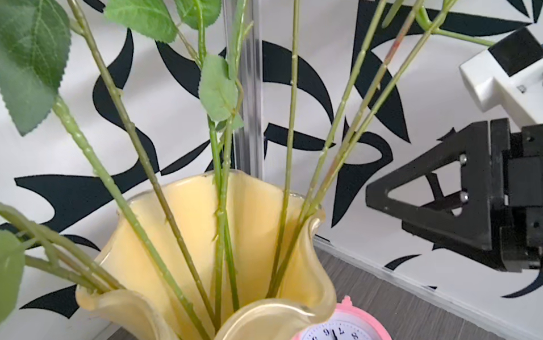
From the camera's point of view, how much farther is point <270, 88> than point <213, 237> (centimeters)?
26.2 centimetres
In this picture, how far from the camera is point <9, 71> (centimeters)?
15.1 centimetres
Roughly how much farther back than point <2, 28> is point <496, 179> (centimeters)?
6.8 centimetres
So how far away from us is point <6, 70> in this picture (centimeters)?
15.1 centimetres
Estimate the camera's range to point <418, 315>. Give it in centimeters.
45.9 centimetres
